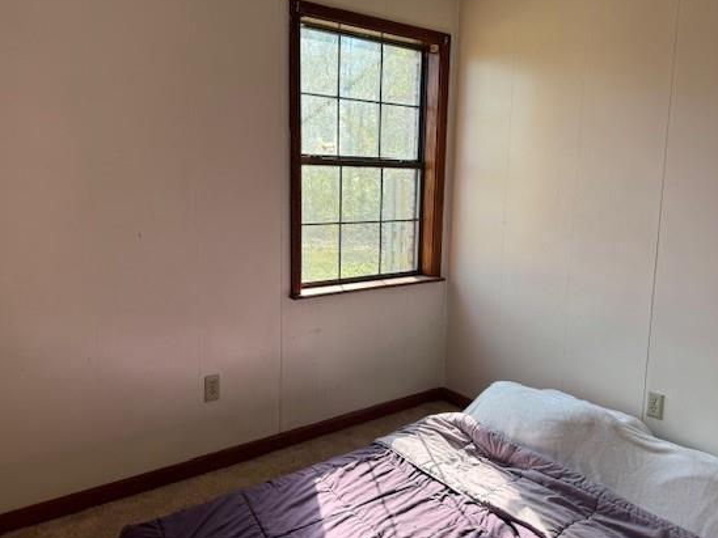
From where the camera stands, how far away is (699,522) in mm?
1899

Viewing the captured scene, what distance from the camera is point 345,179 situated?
9.77ft

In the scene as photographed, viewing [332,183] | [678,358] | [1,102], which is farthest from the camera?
[332,183]

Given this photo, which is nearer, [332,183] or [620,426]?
[620,426]

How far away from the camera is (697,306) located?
2295 mm

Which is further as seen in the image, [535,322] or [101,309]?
[535,322]

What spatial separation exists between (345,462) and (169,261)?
110cm

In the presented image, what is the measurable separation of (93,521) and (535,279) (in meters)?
2.27

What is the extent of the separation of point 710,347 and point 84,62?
2.70 metres

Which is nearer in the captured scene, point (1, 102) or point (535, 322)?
point (1, 102)

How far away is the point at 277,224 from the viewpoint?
2.70 m

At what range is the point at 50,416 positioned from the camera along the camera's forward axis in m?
2.25

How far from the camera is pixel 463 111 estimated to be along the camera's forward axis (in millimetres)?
3215

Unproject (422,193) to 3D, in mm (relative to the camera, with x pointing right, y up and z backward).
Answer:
(379, 453, -3340)

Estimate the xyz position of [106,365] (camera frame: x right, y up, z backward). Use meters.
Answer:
(-1.03, -0.39, -2.35)

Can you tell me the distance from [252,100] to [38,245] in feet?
3.48

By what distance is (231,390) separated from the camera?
2682mm

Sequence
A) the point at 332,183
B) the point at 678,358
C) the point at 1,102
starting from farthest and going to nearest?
the point at 332,183
the point at 678,358
the point at 1,102

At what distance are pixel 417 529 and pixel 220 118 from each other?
181 centimetres

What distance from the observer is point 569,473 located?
2.13m

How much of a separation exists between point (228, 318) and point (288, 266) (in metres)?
0.38

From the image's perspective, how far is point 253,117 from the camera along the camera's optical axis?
2558mm

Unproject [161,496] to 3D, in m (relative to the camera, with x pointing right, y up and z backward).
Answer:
(-0.83, -0.96, -2.45)
